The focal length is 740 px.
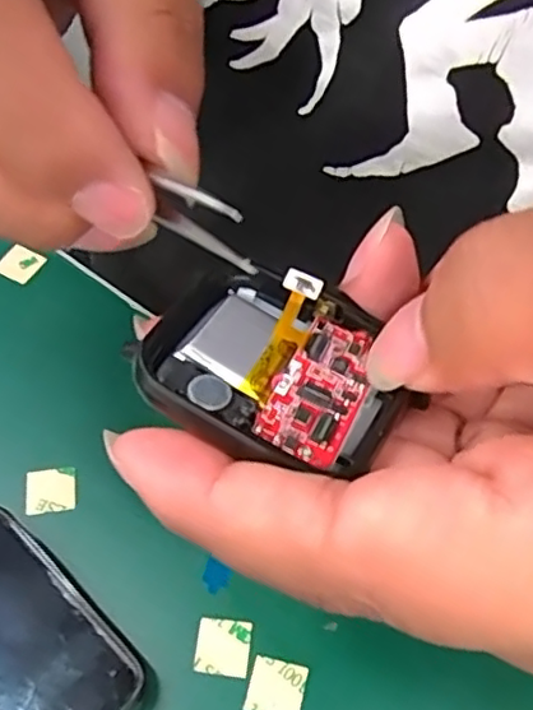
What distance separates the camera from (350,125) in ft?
0.683

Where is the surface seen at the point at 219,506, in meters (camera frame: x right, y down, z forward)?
(-0.007, 0.023, 0.109)

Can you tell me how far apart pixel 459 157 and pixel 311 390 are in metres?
0.100

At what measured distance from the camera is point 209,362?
128 millimetres

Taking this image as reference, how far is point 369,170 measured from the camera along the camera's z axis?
213mm

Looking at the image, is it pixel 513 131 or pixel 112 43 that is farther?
pixel 513 131

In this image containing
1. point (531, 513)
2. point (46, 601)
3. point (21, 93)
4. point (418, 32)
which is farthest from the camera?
point (46, 601)

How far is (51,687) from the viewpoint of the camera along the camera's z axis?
0.197 meters

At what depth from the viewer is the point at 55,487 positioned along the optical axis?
0.791ft

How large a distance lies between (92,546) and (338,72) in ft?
0.523

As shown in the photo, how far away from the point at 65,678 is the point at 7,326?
13.9 cm

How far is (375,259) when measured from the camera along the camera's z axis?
139 millimetres

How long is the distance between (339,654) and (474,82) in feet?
0.524

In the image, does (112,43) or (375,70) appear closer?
(112,43)

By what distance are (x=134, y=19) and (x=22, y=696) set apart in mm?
167

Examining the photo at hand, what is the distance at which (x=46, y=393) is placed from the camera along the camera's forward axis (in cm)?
26.7

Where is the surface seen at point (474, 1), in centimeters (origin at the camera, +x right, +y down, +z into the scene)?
(4.7, -8.0, 16.7)

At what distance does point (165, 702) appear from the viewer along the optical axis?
20.4 centimetres

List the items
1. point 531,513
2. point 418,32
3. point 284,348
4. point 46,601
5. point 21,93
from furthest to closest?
point 46,601, point 418,32, point 284,348, point 21,93, point 531,513

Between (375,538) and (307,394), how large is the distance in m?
0.035

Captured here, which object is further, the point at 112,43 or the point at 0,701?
the point at 0,701

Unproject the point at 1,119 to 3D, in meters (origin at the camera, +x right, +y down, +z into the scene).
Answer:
(-0.040, -0.036, 0.114)

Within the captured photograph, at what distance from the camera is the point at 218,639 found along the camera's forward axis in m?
0.215
